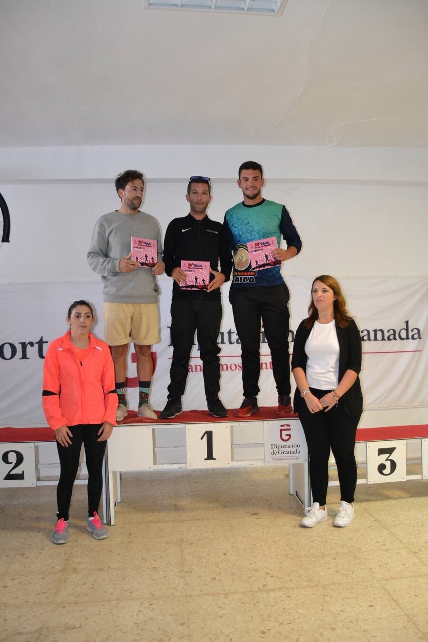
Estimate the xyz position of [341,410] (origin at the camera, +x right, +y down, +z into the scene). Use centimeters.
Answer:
(76, 53, 278)

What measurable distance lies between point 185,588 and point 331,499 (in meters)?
1.54

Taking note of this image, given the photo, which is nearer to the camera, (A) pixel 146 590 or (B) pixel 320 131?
(A) pixel 146 590

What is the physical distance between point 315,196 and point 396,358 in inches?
65.9

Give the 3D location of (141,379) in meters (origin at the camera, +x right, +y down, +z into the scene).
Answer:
(-0.49, 0.40, 3.14)

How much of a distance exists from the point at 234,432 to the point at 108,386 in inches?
65.0

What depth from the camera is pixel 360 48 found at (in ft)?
8.70

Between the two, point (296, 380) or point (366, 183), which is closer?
point (296, 380)

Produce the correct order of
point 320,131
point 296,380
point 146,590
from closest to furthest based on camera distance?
1. point 146,590
2. point 296,380
3. point 320,131

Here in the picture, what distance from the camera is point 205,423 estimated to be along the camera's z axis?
3025mm

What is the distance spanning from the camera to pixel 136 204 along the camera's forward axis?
303cm

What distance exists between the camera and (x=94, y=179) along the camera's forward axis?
4016 mm

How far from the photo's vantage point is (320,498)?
291cm

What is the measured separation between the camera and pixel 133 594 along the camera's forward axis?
2.18 meters

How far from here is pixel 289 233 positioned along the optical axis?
3.04 meters

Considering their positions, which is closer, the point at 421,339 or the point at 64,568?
the point at 64,568

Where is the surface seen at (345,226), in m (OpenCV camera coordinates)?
(1.23, -0.89, 4.38)

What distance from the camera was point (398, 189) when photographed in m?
4.44

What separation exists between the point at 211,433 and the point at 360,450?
6.98 ft

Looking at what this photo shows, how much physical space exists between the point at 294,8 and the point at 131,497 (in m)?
3.30

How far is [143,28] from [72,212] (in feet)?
6.51

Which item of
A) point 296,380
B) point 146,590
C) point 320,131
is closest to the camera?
point 146,590

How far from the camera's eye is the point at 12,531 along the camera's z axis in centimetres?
294
